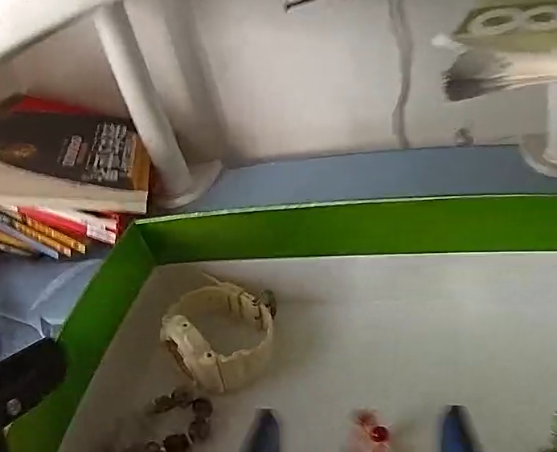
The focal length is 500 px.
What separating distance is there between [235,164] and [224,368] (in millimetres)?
287

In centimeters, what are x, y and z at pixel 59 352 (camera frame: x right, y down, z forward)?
(-7.9, 4.1, 16.0)

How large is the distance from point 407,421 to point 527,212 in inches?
4.47

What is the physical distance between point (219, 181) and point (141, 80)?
125 mm

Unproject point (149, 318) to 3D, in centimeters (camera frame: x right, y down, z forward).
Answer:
(-7.7, 5.2, 28.0)

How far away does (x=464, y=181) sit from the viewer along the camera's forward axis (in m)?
0.375

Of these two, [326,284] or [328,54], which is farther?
[328,54]

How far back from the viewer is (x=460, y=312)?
0.250 metres

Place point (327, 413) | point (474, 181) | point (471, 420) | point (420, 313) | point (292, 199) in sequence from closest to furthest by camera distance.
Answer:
point (471, 420) → point (327, 413) → point (420, 313) → point (474, 181) → point (292, 199)

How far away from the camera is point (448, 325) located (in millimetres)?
246

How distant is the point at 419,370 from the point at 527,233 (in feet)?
0.285

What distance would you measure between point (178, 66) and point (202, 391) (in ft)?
1.050

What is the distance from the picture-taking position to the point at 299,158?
493 millimetres

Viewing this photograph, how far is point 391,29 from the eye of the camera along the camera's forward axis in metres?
0.388

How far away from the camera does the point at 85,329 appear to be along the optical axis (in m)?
0.244

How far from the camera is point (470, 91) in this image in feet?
0.543

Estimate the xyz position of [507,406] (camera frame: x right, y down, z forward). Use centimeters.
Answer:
(10.4, 8.2, 19.8)

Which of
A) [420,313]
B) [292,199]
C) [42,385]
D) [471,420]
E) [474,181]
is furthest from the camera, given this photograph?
[292,199]

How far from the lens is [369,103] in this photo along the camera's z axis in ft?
1.441

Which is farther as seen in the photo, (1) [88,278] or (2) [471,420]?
(1) [88,278]

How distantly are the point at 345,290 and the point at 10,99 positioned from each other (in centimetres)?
45.3

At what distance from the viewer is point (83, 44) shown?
1.525 feet

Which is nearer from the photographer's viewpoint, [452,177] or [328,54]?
[452,177]
